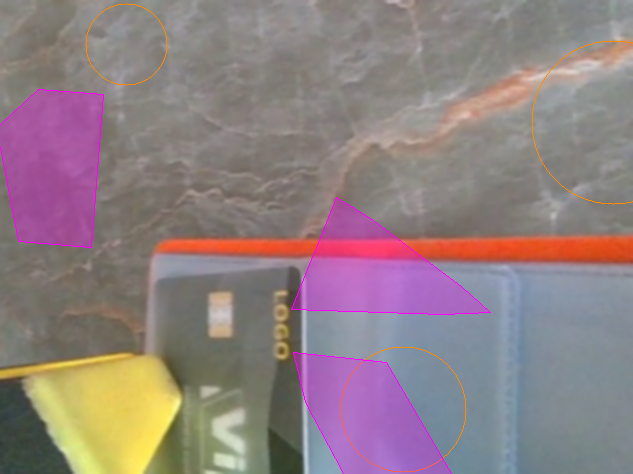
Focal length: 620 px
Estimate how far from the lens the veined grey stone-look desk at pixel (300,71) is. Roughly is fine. 15 centimetres
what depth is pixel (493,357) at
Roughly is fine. 11 centimetres
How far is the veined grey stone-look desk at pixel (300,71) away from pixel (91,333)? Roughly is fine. 11 centimetres
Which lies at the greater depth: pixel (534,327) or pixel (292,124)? pixel (292,124)
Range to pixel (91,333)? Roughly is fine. 19 centimetres
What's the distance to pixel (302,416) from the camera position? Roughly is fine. 13 centimetres
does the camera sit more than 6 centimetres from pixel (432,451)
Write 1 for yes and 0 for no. 1
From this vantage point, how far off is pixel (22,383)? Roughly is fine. 12 centimetres
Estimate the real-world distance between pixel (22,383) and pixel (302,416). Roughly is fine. 6 centimetres
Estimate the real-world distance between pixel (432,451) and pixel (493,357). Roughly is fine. 2 centimetres
